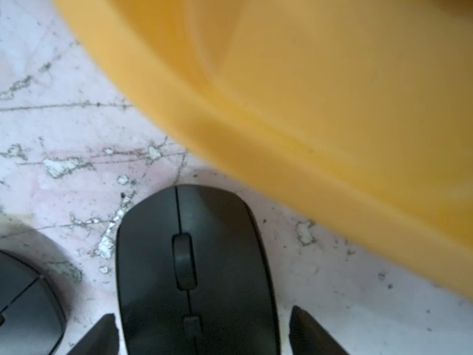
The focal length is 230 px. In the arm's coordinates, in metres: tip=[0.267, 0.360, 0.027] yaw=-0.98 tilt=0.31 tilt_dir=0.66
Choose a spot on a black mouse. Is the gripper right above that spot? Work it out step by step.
Black mouse: at (190, 270)
Going straight down, the gripper lands at: (203, 327)
Error right in the image ≈ -0.005 m
Error up in the image ≈ 0.027 m
Image right, in the arm's axes = (cos(yaw), sin(yaw)) = (cos(-0.98), sin(-0.98)) = (0.557, -0.830)
Image up, in the arm's axes = (-sin(yaw), cos(yaw)) = (0.830, 0.557)
Move = error right × image right + error up × image up = -0.005 × (0.557, -0.830) + 0.027 × (0.830, 0.557) = (0.020, 0.019) m
Target = tip + move = (0.267, 0.360) + (0.020, 0.019) = (0.287, 0.379) m
Distance to move = √(0.020² + 0.019²) = 0.028 m
Lined up (within 0.02 m)? 0.028 ≥ 0.02, so no
